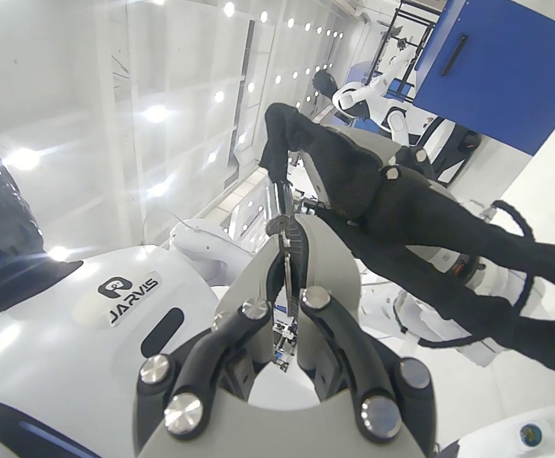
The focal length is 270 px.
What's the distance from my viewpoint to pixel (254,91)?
approximately 17.9 ft
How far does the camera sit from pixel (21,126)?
approximately 8.2 ft
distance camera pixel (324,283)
approximately 0.3 ft
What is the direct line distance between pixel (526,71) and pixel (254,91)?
approximately 16.7 ft
